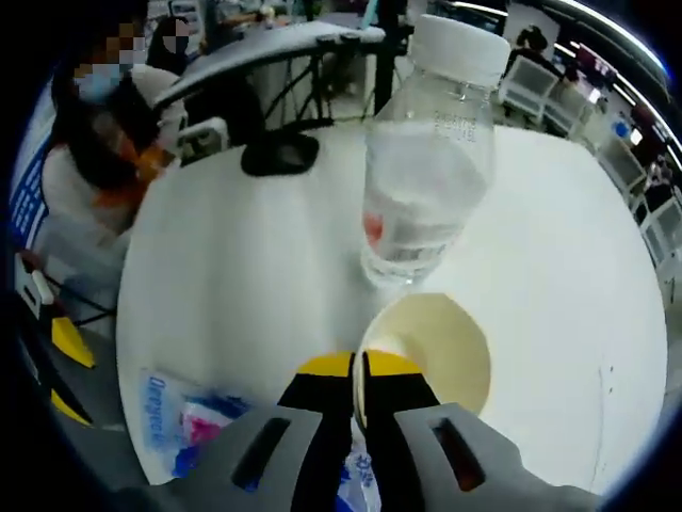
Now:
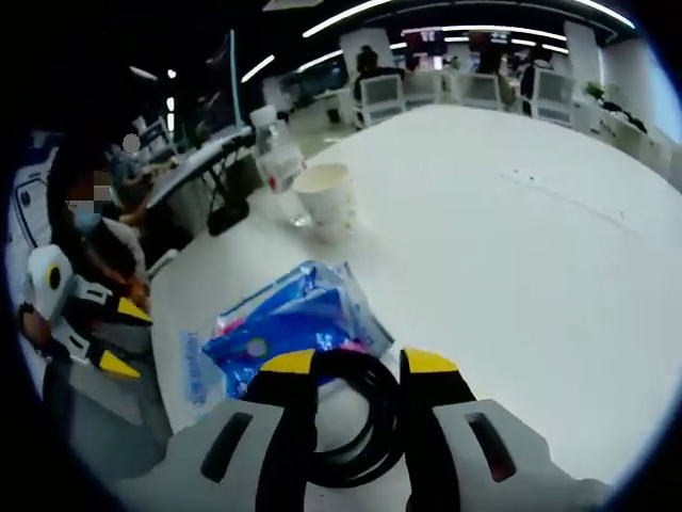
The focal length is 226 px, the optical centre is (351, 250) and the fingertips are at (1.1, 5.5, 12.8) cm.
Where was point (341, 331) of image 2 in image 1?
out of view
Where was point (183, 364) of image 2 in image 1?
[144, 416]
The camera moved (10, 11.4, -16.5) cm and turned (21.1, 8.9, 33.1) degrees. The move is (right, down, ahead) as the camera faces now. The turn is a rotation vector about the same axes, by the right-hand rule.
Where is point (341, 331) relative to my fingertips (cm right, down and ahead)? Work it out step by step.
Same point in image 1: out of view, so can't triangulate
Estimated depth ~ 16.8 cm
Right of the camera ~ -0.8 cm
Down from the camera ~ 6.2 cm
Offset = (right, down, depth) - fingertips = (-0.8, 6.2, 16.8) - (1.1, 5.5, 12.8) = (-1.9, 0.7, 4.0) cm
Is that point where the fingertips would close? no
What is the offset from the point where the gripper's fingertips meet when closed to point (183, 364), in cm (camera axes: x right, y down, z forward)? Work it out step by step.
Same point in image 1: (144, 416)
Lens distortion: too large to triangulate
Estimated depth ~ 16.1 cm
Right of the camera ~ -17.1 cm
Down from the camera ~ 11.6 cm
Offset = (right, down, depth) - fingertips = (-17.1, 11.6, 16.1) - (1.1, 5.5, 12.8) = (-18.2, 6.1, 3.3) cm
Is that point where the fingertips would close? no
